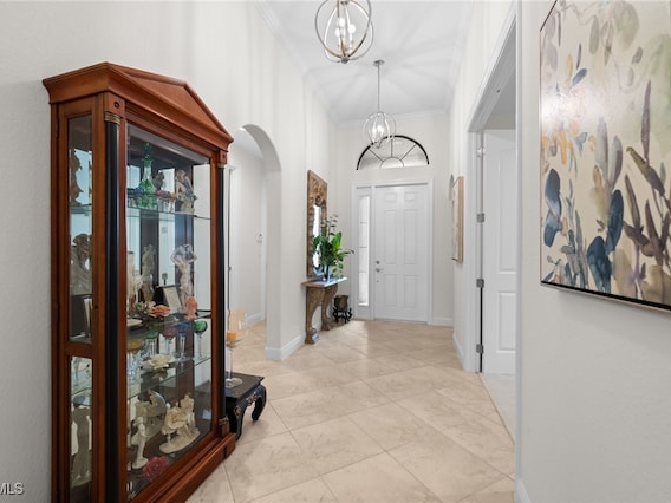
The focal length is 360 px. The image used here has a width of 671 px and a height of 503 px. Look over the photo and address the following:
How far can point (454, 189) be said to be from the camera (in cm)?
453

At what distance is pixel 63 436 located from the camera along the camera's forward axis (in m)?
1.31

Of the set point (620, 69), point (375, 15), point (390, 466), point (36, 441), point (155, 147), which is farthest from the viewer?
point (375, 15)

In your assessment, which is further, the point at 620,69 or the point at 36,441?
the point at 36,441

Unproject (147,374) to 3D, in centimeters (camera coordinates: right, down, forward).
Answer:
(-84, 55, 156)

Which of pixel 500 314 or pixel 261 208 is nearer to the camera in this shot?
pixel 500 314

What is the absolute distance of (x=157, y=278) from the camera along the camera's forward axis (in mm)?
1644

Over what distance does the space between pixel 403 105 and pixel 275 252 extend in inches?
126

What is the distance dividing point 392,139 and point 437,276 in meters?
2.28

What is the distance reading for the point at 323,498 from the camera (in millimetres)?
1712

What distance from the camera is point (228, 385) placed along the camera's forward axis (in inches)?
90.8

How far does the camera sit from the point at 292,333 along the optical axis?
406cm

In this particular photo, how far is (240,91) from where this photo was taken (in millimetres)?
2844

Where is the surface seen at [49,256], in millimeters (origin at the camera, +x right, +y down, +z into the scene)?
(-1096, 20, 1321)

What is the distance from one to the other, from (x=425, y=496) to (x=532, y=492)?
471 mm

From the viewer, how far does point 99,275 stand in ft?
3.99

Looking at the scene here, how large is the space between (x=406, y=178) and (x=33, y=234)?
5.14 m

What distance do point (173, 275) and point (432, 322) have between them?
4.63 metres

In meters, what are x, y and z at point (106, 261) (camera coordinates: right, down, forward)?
(-0.80, 0.04, 1.22)

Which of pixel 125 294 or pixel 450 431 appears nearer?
pixel 125 294

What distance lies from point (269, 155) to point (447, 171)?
3092mm

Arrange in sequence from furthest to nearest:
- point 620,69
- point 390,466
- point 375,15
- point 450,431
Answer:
point 375,15 → point 450,431 → point 390,466 → point 620,69

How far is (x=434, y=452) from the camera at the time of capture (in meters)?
2.12
